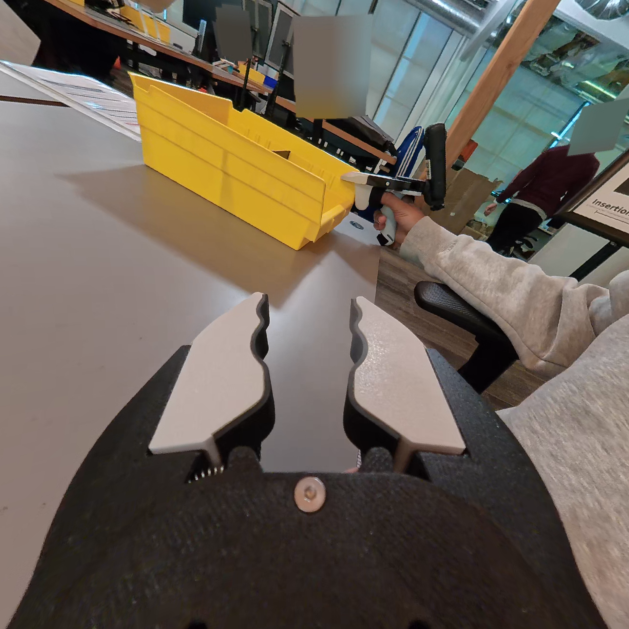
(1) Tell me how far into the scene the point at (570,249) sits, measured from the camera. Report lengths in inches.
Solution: 89.8 in
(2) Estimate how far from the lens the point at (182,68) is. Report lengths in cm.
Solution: 216.8 cm
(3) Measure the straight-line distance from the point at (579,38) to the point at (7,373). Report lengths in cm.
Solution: 605.4 cm
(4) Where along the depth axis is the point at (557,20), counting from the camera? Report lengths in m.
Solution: 3.258 m
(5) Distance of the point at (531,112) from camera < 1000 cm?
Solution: yes
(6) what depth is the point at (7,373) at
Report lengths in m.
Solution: 0.141 m
